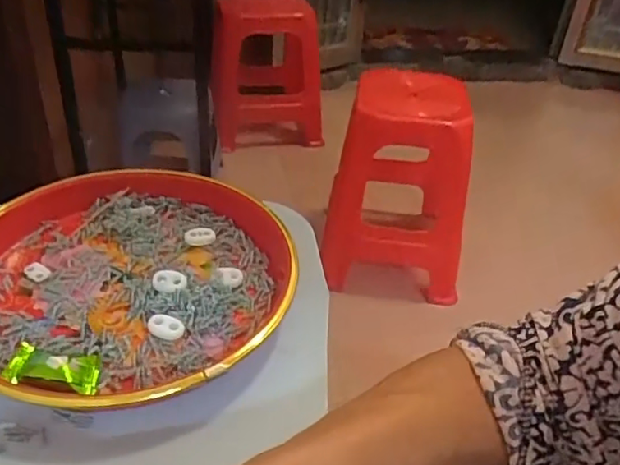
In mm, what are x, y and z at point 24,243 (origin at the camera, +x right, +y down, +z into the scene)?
(-207, 8, 416)

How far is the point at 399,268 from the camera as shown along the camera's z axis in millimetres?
1542

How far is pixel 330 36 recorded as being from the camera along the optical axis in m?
2.716

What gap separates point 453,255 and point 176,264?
1.243 metres

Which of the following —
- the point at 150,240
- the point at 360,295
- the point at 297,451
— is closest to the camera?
the point at 297,451

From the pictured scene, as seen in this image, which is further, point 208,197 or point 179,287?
point 208,197

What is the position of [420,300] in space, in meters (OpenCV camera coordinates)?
(0.298, 0.184, 1.590)

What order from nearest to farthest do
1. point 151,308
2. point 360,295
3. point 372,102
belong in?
point 151,308 → point 372,102 → point 360,295

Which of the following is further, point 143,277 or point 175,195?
point 175,195

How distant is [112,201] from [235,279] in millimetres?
132

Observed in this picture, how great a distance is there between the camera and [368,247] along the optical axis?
59.81 inches

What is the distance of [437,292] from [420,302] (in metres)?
0.053

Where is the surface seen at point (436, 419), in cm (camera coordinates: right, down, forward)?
(6.1, 9.0, 28.1)

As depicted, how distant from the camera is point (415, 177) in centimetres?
190.9

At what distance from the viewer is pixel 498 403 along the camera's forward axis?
0.296 metres

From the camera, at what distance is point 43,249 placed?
0.414 meters

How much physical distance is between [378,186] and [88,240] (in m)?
1.542

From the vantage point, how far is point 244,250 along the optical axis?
42.7cm

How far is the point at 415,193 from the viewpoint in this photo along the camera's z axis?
1.991 metres

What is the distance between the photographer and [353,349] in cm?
136.1

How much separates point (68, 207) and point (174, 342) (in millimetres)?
167

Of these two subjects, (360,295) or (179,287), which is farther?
(360,295)

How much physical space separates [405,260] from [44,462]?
4.293 feet
